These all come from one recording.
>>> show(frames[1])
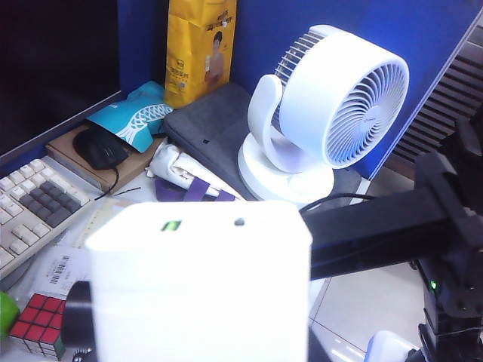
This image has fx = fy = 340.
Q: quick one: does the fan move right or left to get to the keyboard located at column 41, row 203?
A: left
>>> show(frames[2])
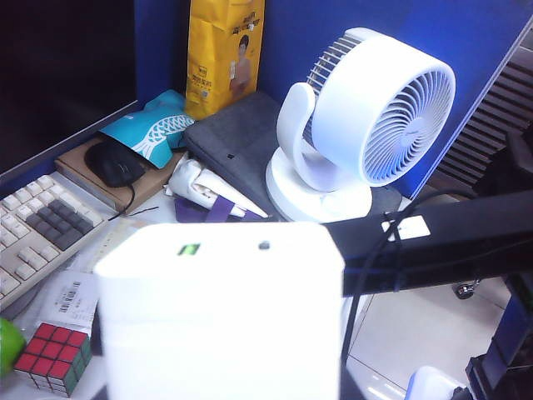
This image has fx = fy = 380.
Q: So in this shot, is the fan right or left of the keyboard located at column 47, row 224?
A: right
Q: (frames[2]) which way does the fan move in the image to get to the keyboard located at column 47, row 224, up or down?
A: down
